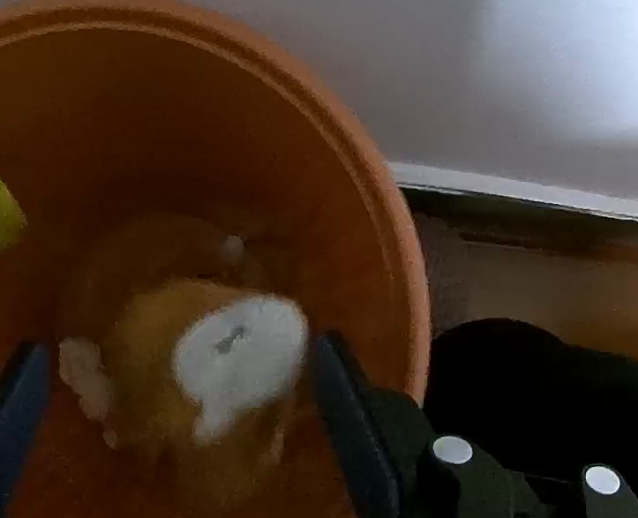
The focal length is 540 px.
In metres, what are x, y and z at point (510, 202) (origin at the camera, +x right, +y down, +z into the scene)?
(0.137, -0.036, 0.367)

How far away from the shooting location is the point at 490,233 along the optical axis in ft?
1.364

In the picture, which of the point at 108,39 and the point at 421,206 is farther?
the point at 421,206

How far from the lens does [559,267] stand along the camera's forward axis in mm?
436

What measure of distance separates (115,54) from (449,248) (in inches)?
11.26

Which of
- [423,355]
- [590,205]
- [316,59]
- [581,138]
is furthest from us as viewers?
[590,205]

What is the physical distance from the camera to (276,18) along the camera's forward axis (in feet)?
0.595

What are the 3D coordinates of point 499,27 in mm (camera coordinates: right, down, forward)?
(68, -78, 173)

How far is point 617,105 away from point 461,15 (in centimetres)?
10.5

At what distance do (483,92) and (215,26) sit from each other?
0.413ft

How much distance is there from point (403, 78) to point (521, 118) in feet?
0.232

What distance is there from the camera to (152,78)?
0.195 meters

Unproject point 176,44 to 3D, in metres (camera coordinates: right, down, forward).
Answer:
(-0.046, -0.073, 0.170)

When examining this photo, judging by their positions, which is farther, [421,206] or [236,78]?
[421,206]

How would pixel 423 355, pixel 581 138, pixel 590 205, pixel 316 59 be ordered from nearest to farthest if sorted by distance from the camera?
pixel 423 355
pixel 316 59
pixel 581 138
pixel 590 205

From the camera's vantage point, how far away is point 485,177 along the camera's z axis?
0.345m

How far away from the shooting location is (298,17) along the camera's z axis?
0.179m

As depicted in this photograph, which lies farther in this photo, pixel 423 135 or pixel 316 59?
pixel 423 135

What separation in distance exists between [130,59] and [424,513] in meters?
0.177

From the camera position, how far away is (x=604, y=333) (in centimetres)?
45.0

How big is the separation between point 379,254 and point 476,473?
10.1 centimetres

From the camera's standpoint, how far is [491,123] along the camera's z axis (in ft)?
0.857

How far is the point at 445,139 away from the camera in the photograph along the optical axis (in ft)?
0.958
